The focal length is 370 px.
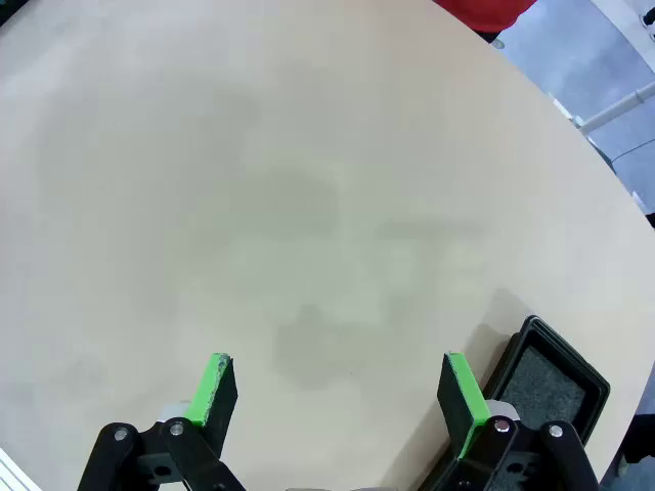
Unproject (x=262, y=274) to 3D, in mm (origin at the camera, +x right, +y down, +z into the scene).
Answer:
(-46, 14, 250)

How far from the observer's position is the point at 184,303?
238mm

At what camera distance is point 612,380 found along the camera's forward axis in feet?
0.953

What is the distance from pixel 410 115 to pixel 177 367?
0.874ft

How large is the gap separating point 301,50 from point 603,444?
19.50 inches

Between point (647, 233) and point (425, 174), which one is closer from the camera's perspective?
point (425, 174)

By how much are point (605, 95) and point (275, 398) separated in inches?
80.03

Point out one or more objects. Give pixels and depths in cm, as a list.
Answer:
- small black shallow tray (543, 383): 25.2 cm

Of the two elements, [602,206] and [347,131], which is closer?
[347,131]

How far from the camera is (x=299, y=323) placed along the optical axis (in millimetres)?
250

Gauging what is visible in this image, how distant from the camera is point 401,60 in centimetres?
29.6

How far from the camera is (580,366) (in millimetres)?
255

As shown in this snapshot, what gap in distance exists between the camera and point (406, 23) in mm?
306

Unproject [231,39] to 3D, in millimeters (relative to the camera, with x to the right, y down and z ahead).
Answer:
(-84, -185, 273)

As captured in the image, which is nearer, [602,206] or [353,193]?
[353,193]

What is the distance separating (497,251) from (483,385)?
4.35 inches

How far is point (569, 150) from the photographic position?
1.042ft

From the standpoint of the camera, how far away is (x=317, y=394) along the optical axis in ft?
0.802
